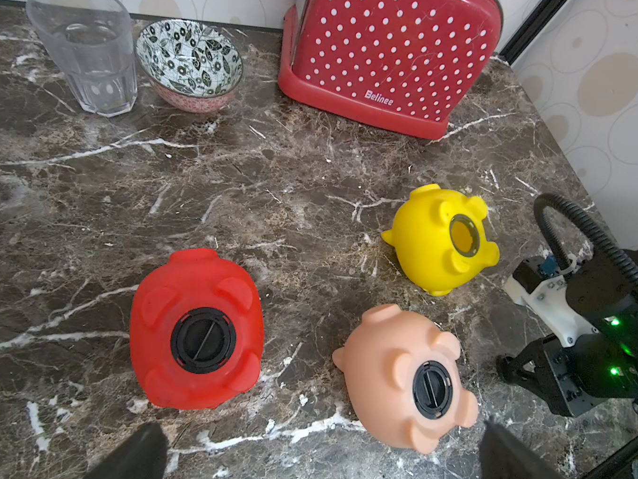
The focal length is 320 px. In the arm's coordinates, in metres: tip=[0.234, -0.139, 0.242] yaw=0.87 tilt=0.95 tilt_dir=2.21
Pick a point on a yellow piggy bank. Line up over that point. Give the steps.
Yellow piggy bank: pixel (437, 235)
Where the gripper would land: (247, 431)
Gap right in the picture ≈ 0.174 m
Gap up in the picture ≈ 0.174 m
Picture right, in the arm's axes = (cos(yaw), sin(yaw)) = (cos(0.87), sin(0.87)) = (0.645, 0.764)
Picture up, in the arm's axes = (-sin(yaw), cos(yaw)) = (-0.764, 0.645)
Move = gap right * picture right + gap up * picture up = 0.174 * (0.645, 0.764) + 0.174 * (-0.764, 0.645) = (-0.021, 0.245) m
New position = tip + move = (0.234, -0.139) + (-0.021, 0.245) = (0.213, 0.106) m
Distance to move = sqrt((-0.021)^2 + 0.245^2) = 0.246 m
Lined up before the move (within 0.02 m)? 0.246 >= 0.02, so no
